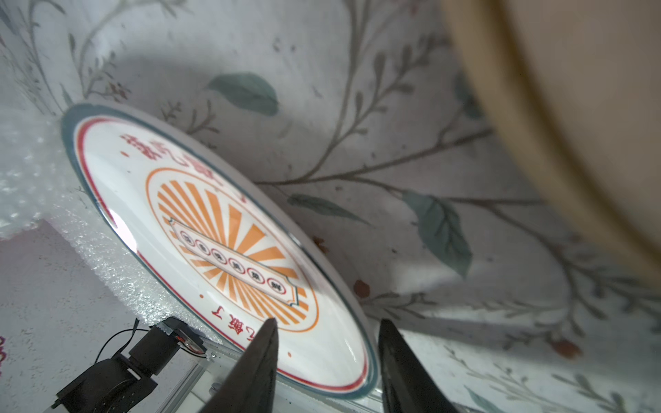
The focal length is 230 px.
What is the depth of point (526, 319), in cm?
6.6
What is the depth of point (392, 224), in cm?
6.9
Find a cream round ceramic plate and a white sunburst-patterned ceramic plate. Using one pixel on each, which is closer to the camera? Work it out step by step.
Cream round ceramic plate: at (572, 107), depth ≈ 3.9 cm
White sunburst-patterned ceramic plate: at (222, 243), depth ≈ 11.9 cm
Compare the depths: 3.9 < 11.9
Answer: cream round ceramic plate
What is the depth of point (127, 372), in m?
0.373
